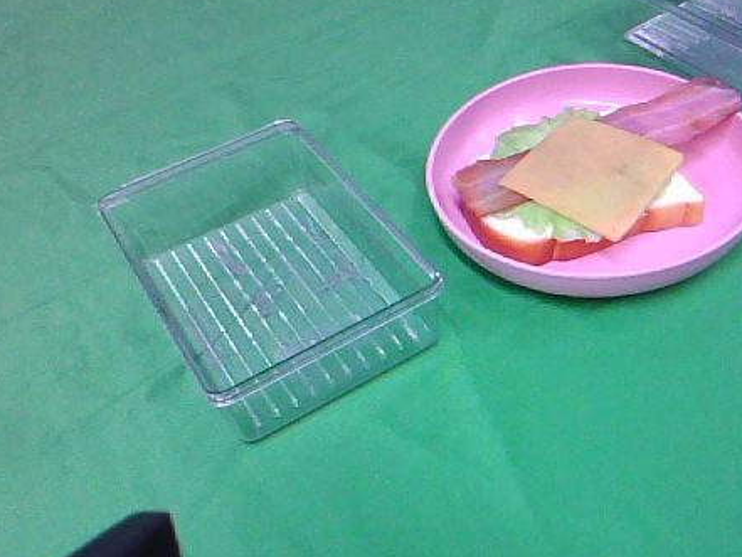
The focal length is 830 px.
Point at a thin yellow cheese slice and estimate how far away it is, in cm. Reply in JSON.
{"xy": [594, 172], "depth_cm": 51.2}
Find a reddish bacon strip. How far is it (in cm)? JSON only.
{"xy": [699, 105], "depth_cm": 54.0}
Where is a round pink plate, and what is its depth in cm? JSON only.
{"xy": [729, 164], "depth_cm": 53.3}
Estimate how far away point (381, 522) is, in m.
0.402
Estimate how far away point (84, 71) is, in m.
0.692
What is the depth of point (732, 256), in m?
0.501
